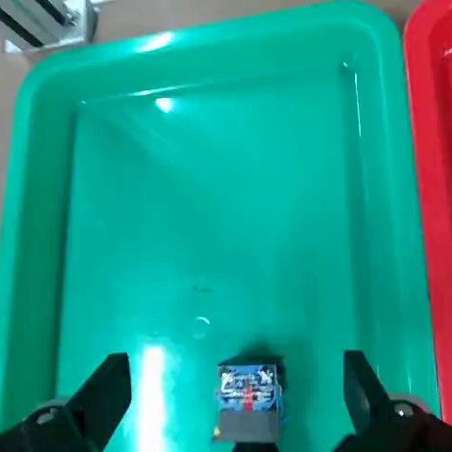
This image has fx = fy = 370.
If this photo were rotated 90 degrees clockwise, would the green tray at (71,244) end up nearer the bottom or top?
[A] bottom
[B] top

[B] top

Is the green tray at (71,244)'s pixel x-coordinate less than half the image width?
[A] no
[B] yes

[B] yes

